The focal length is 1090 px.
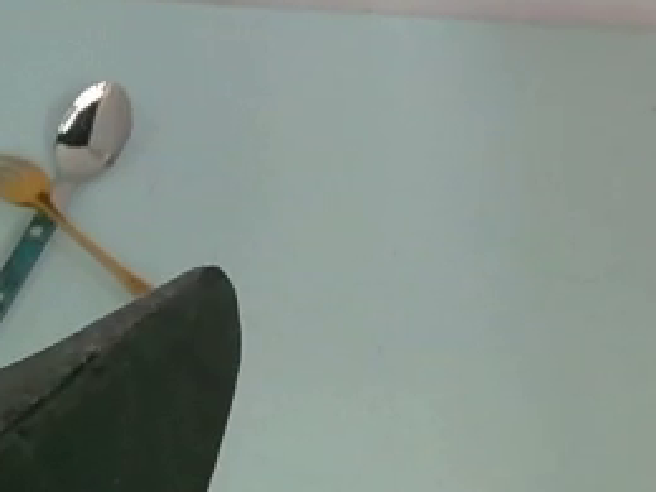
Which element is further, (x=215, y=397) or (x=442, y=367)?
(x=442, y=367)

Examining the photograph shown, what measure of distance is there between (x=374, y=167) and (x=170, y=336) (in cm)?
57.7

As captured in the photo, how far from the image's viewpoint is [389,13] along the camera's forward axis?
0.800m

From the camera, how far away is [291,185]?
0.692m

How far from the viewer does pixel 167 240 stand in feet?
2.174

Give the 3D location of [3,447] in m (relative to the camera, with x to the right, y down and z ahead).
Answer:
(-0.025, 0.016, 0.096)

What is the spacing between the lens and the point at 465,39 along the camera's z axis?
785 mm

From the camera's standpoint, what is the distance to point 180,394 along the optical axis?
137 millimetres

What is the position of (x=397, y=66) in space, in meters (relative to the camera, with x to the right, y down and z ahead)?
(0.050, -0.126, 0.763)

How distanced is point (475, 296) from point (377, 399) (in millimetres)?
90

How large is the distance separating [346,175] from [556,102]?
0.537 feet

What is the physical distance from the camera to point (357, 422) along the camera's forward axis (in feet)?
1.944

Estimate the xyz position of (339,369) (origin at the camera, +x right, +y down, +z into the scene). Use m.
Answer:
(0.009, 0.067, 0.611)

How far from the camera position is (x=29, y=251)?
64.9cm

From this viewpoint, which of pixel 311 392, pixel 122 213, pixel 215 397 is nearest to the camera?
pixel 215 397

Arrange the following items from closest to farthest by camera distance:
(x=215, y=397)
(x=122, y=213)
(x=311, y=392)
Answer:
(x=215, y=397) < (x=311, y=392) < (x=122, y=213)

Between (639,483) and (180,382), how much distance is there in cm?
48.5

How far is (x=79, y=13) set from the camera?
2.565 feet

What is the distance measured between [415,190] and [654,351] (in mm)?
182

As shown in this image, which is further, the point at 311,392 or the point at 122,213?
the point at 122,213

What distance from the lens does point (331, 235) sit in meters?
0.668

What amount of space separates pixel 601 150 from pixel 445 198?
12.0 cm
